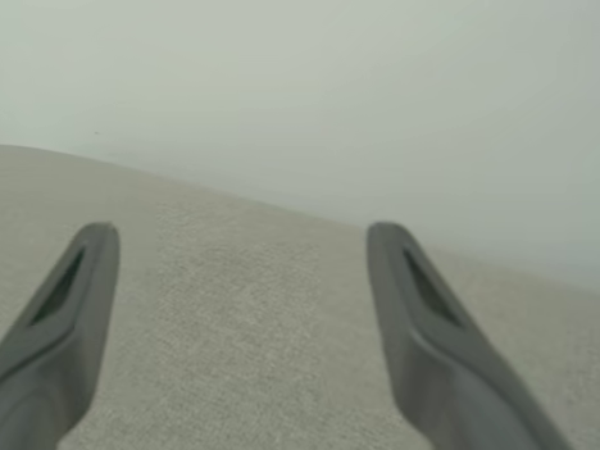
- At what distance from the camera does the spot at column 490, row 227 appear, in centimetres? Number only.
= 62.6
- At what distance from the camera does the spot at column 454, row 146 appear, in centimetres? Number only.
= 60.8
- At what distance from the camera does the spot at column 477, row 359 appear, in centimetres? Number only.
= 8.1
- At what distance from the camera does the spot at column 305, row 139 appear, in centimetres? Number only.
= 68.2
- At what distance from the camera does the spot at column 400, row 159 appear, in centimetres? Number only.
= 64.0
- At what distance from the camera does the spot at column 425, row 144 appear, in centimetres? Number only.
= 62.1
